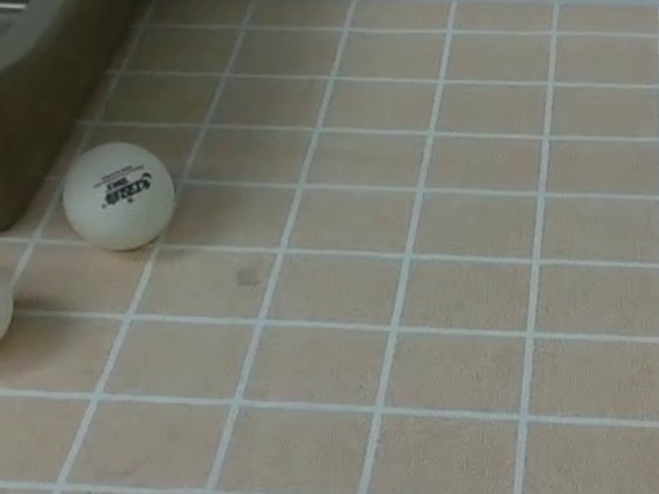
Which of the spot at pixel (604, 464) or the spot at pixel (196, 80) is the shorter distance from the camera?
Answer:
spot at pixel (604, 464)
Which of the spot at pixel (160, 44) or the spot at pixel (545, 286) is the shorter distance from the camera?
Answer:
spot at pixel (545, 286)
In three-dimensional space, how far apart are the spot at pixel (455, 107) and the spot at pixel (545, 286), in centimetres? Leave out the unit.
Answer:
12.0
